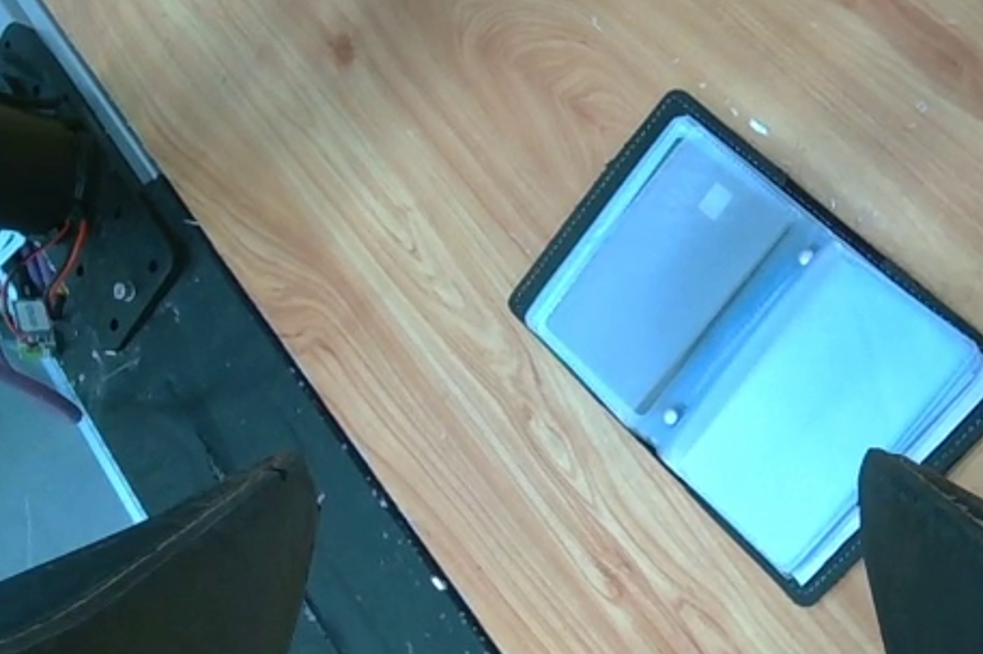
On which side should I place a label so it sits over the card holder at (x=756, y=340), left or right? Right
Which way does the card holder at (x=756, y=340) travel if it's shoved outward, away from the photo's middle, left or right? Right
